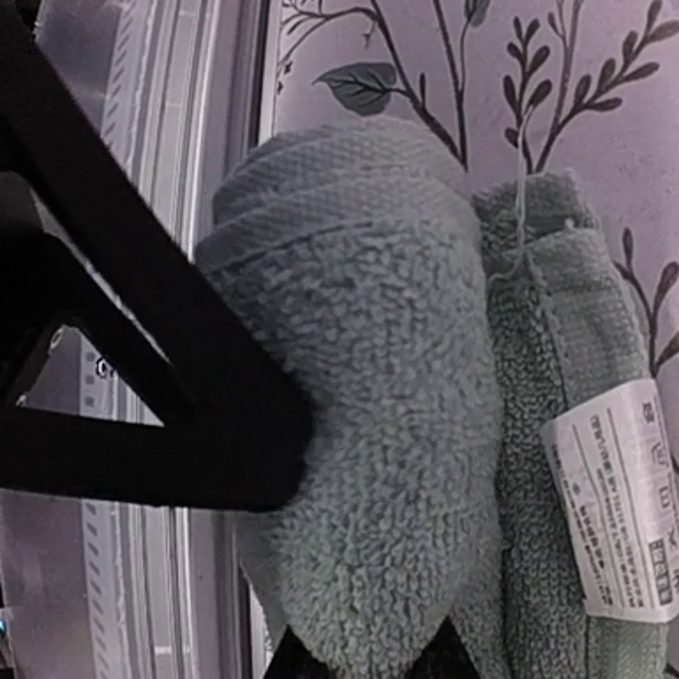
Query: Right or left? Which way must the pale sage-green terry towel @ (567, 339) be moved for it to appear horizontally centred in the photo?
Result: left
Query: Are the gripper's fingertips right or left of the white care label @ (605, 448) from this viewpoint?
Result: left
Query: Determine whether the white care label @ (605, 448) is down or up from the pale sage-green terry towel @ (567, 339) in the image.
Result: down
